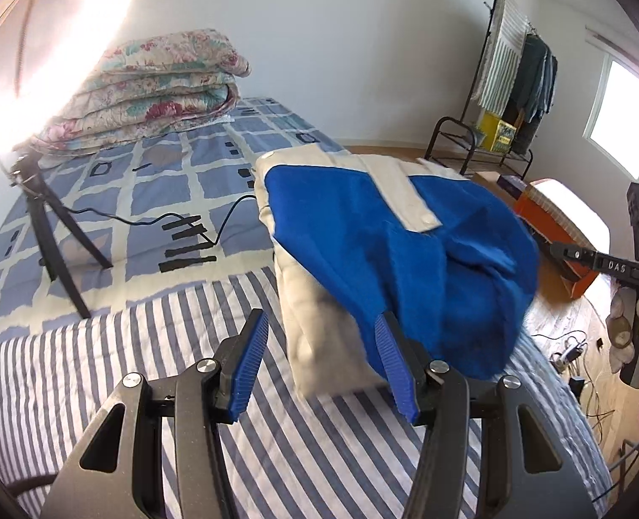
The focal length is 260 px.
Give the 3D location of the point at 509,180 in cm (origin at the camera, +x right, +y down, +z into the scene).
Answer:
(136.1, -55.4, 142.9)

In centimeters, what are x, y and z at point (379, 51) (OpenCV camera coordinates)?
(37.3, -127.3, 118.3)

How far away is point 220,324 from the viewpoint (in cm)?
25.5

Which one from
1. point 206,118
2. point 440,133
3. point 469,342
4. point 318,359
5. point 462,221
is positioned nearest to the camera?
point 318,359

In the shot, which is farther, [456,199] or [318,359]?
[456,199]

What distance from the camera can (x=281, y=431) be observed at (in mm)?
191

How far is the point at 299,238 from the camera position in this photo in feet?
0.528

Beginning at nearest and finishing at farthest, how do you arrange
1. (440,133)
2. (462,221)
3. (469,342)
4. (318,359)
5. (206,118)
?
(318,359), (469,342), (462,221), (206,118), (440,133)

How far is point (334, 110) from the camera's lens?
4.601ft

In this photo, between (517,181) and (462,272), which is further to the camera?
(517,181)

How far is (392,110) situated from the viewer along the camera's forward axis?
156.6cm

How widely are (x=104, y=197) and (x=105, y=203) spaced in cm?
2.6

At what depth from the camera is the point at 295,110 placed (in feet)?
4.263

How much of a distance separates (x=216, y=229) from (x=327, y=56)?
1321mm

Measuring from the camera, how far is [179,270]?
306 mm

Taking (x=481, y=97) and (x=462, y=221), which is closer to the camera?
(x=462, y=221)

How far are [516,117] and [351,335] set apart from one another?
265.3 centimetres

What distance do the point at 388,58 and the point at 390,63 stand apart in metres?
0.041

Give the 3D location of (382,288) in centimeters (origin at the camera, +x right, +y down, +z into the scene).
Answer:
(4.4, 2.0, 17.6)

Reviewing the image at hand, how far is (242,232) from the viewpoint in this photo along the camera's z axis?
378 mm

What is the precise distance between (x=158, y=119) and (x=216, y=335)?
700 mm

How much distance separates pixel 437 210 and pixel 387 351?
9.06 inches

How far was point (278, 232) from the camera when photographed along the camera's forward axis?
0.161 m
